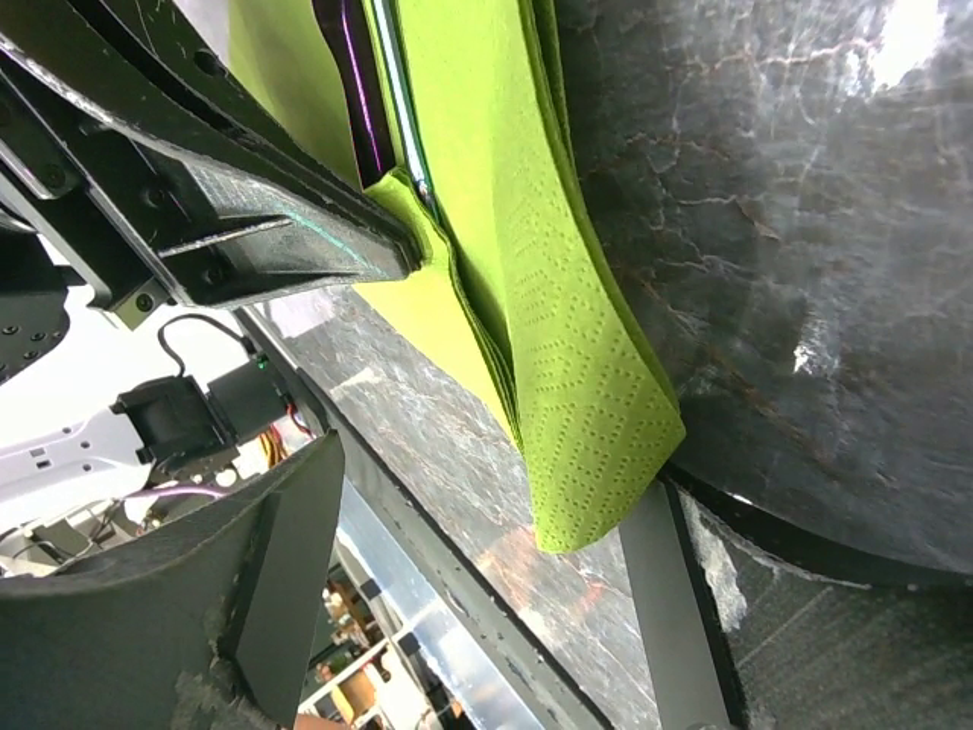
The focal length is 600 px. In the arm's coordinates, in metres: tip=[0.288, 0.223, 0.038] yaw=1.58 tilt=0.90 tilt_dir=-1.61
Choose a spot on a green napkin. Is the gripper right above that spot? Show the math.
Green napkin: pixel (497, 76)
Spot straight below the gripper: (563, 391)
Error right in the image ≈ -0.016 m
Error up in the image ≈ 0.081 m
Image right, in the arm's axes = (cos(yaw), sin(yaw)) = (cos(1.58), sin(1.58)) = (-0.009, 1.000)
Image up, in the arm's axes = (-sin(yaw), cos(yaw)) = (-1.000, -0.009)
Move = error right × image right + error up × image up = -0.016 × (-0.009, 1.000) + 0.081 × (-1.000, -0.009) = (-0.081, -0.017) m
Goal = tip + move = (0.288, 0.223) + (-0.081, -0.017) = (0.207, 0.206) m
Length of the move = √((-0.081)² + (-0.017)²) = 0.083 m
Lined up (within 0.02 m)? 0.083 ≥ 0.02, so no
